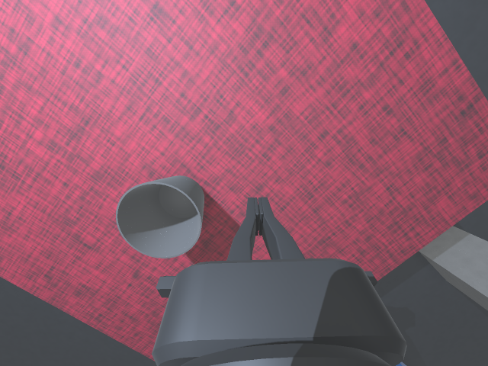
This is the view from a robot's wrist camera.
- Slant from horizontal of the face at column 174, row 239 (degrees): 81
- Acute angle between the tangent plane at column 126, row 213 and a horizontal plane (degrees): 82
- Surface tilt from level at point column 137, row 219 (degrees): 81
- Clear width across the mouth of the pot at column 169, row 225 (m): 0.126
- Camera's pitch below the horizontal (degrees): 74
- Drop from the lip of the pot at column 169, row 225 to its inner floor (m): 0.107
